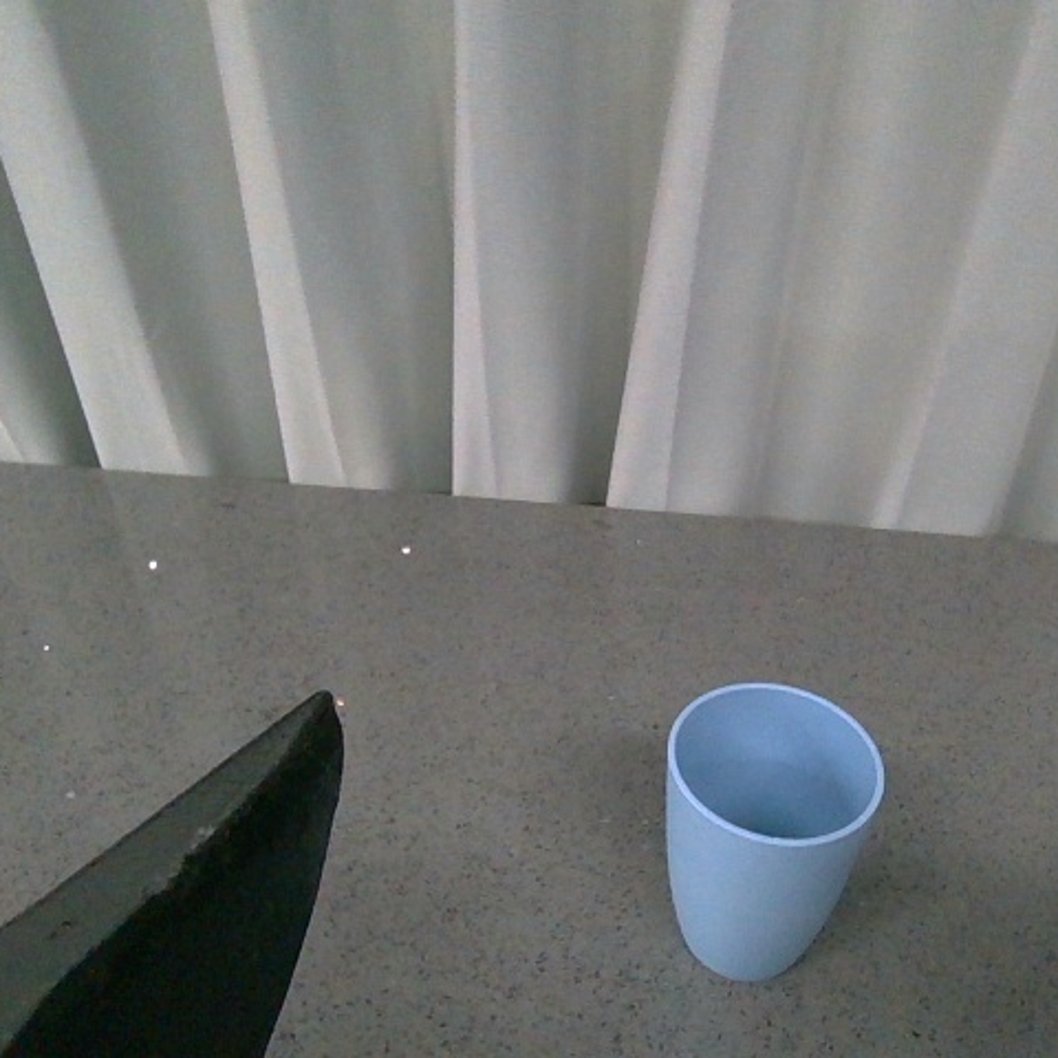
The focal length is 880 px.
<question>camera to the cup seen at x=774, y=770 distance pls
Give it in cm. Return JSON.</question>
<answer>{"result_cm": 37.1}</answer>
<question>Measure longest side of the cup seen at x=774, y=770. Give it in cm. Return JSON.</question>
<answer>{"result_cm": 11.4}</answer>
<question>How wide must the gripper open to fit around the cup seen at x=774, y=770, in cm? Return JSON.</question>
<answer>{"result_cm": 7.2}</answer>
